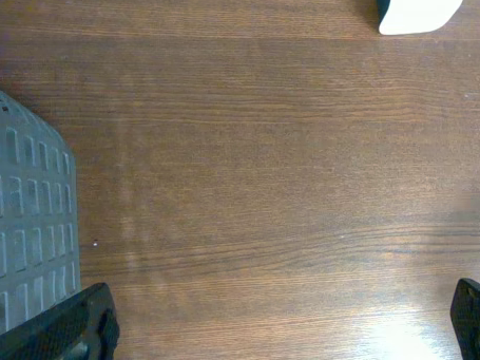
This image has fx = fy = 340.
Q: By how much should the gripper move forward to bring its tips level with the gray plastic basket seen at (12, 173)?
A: 14.7 cm
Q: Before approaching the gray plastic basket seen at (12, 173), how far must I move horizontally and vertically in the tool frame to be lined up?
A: left 19.4 cm, then down 3.0 cm
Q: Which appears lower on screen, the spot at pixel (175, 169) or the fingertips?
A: the fingertips
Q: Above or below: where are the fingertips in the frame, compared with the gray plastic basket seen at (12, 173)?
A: below
